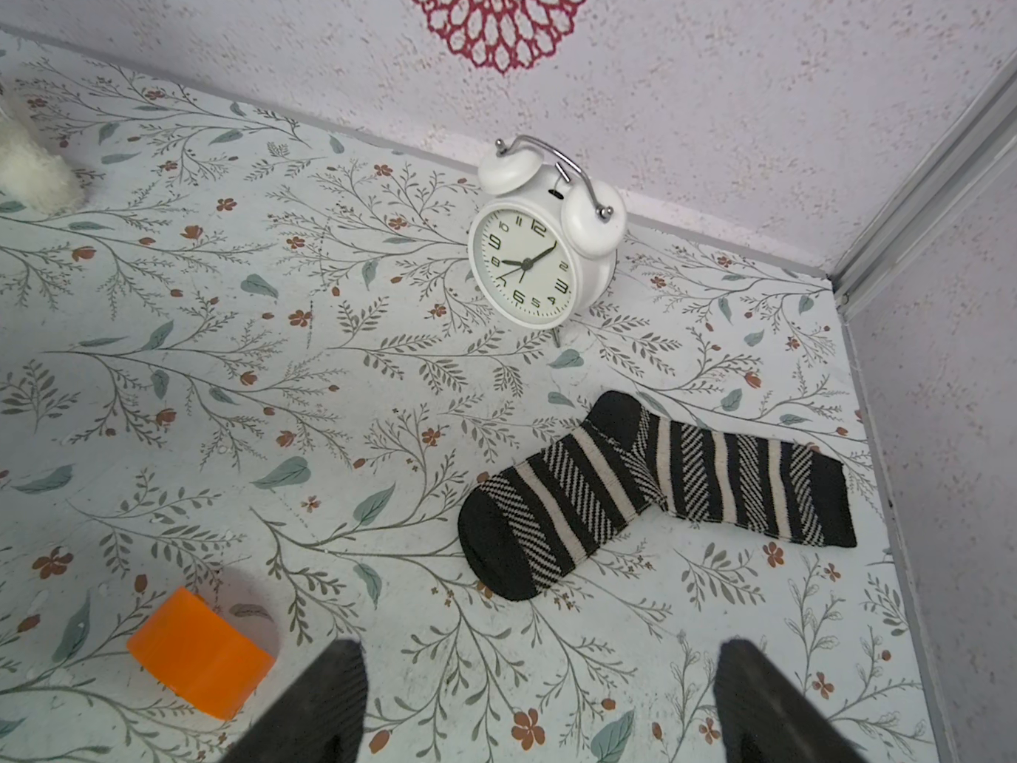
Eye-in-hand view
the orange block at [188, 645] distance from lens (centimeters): 24.0
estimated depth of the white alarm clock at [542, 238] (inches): 14.4
